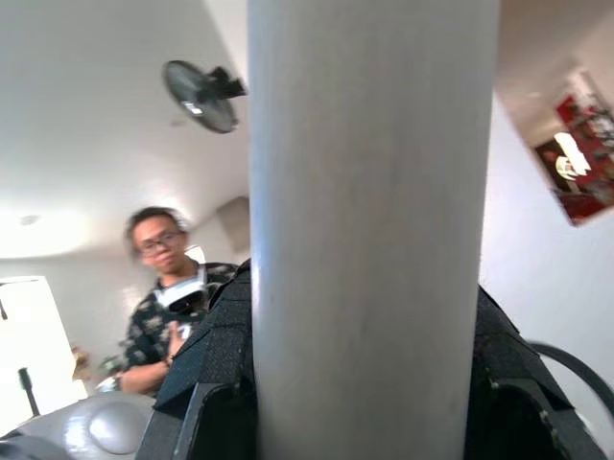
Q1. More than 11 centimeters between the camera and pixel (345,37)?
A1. nope

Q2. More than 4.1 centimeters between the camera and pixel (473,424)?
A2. yep

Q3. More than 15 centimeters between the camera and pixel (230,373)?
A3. nope

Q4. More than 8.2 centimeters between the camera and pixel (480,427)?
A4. nope

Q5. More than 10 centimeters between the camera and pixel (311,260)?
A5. nope

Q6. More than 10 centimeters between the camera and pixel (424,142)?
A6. nope

